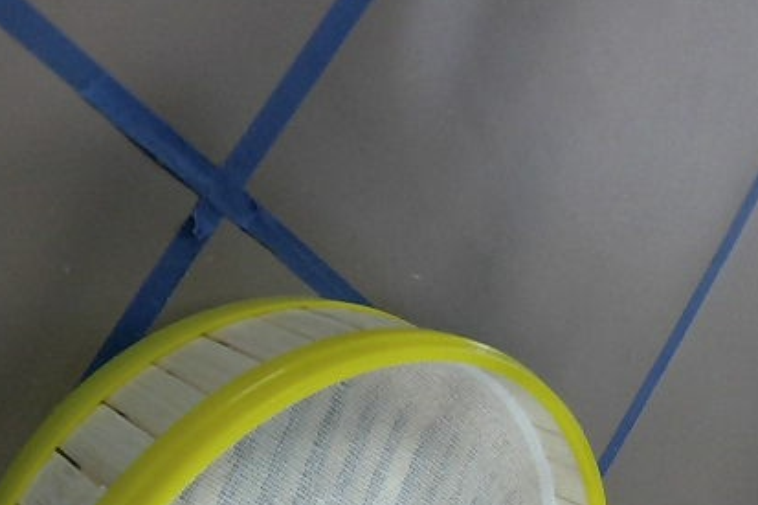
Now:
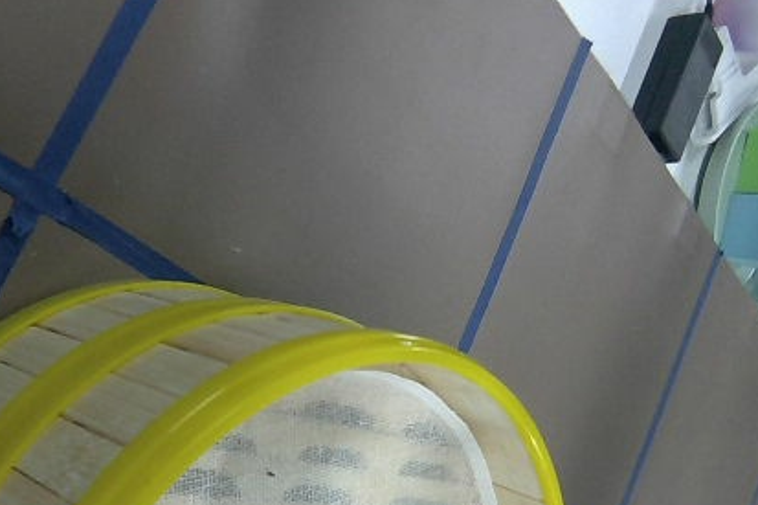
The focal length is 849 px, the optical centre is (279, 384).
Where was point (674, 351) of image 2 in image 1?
out of view
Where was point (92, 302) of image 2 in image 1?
[267, 316]
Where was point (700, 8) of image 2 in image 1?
out of view
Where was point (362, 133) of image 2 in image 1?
[563, 162]
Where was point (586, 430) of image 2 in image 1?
out of view
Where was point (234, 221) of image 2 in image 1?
[417, 244]
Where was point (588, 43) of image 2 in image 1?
out of view
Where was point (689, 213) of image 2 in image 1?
out of view
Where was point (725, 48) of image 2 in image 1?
out of view
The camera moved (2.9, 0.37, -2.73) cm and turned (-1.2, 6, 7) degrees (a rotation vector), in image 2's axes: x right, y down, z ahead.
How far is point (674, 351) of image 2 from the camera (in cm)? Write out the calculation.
Same point in image 1: out of view, so can't triangulate
Depth by eye ≈ 60.6 cm
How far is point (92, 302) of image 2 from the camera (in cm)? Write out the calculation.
Same point in image 1: (267, 316)
Lens distortion: small
Corrected for the turn = (267, 316) rotated by (1.2, -6, -7) degrees = (168, 305)
Parallax in x = 168 - 92 = 76 px
Pixels from centre = 168 - 279 = -111 px
Depth = (focal length * move right - pixels from centre * move ahead) / parallax = (849 * 2.9 - (-111) * (-2.73)) / 76 = (2462.1 - 303.03) / 76 = 2159.07 / 76 = 28.4 cm
